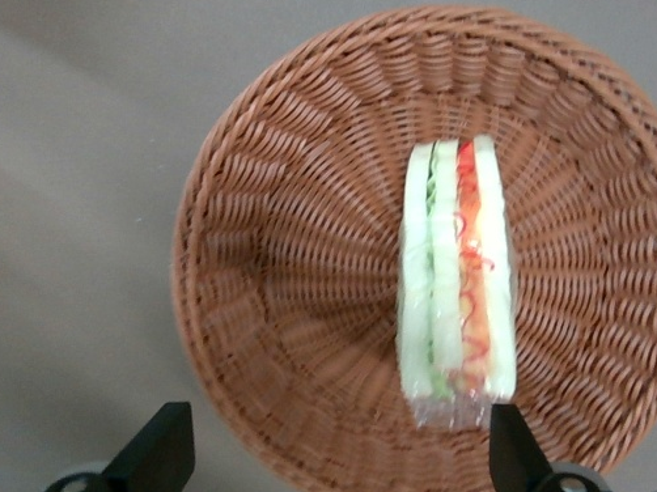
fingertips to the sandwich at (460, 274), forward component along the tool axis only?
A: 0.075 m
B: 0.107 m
A
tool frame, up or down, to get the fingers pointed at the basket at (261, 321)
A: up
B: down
B
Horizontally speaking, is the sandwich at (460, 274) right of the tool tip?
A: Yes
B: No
A
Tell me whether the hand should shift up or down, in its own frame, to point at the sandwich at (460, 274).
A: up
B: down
A
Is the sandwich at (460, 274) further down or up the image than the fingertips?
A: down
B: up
B
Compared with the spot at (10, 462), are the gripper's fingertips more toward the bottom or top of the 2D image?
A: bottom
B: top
B
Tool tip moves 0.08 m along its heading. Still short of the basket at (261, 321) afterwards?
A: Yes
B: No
A
